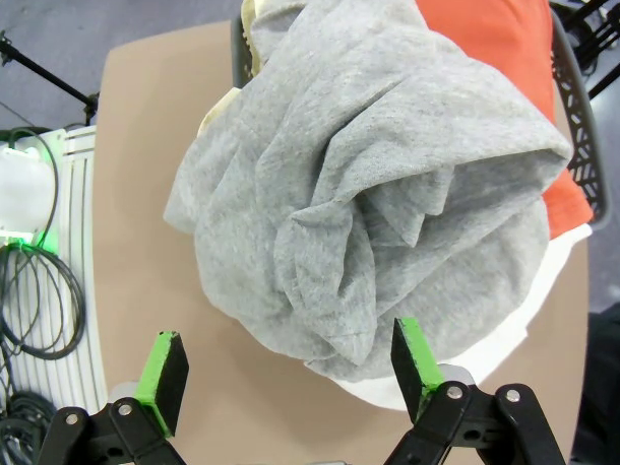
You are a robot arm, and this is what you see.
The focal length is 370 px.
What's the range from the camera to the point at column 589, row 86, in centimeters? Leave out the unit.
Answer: 125
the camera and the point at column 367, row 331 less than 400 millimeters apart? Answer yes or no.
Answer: yes
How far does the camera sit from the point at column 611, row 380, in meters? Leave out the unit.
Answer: 0.49
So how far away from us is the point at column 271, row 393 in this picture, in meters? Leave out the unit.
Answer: 0.37
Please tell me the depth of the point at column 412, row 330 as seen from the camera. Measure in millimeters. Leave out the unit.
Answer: 123
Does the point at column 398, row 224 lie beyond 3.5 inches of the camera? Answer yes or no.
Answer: yes
